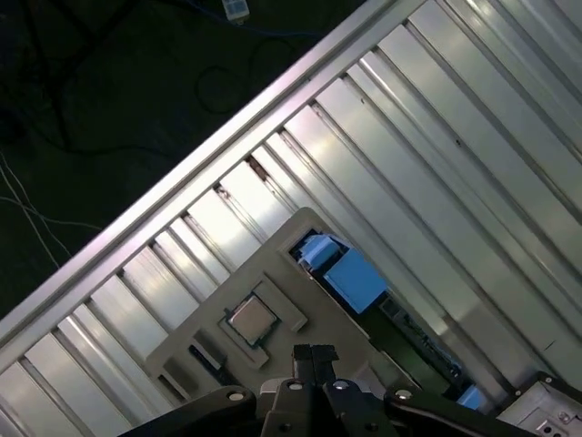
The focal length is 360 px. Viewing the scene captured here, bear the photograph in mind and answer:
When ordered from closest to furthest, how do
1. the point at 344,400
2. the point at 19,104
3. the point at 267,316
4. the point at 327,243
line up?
the point at 344,400 → the point at 327,243 → the point at 267,316 → the point at 19,104

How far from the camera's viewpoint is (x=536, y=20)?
0.347m

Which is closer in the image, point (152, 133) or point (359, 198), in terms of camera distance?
point (359, 198)

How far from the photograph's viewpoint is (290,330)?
32.4 centimetres

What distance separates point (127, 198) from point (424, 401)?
120.6cm

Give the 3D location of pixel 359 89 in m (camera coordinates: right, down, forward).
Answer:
(0.068, -0.127, 0.345)

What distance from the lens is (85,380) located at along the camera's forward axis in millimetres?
329

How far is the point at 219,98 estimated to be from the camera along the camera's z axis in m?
1.176

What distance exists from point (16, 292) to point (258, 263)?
1.211 meters

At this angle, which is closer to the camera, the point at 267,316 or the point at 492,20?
the point at 267,316

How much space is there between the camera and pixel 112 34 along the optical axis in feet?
3.799

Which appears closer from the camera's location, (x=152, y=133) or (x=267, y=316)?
(x=267, y=316)

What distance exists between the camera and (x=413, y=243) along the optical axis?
13.33 inches

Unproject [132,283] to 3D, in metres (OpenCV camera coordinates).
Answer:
(-0.146, 0.057, 0.335)

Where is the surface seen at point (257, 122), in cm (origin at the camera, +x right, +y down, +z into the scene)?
(-3.0, -9.6, 34.5)

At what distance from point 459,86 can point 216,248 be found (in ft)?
0.917

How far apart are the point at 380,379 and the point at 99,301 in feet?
0.879

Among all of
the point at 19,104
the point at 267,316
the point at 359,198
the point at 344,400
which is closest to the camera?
the point at 344,400

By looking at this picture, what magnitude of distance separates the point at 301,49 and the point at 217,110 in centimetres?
34.4

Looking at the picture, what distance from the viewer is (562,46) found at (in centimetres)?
34.7

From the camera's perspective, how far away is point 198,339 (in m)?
0.308

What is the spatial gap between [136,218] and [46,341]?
0.463 ft

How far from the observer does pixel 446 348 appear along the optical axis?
33.5 centimetres
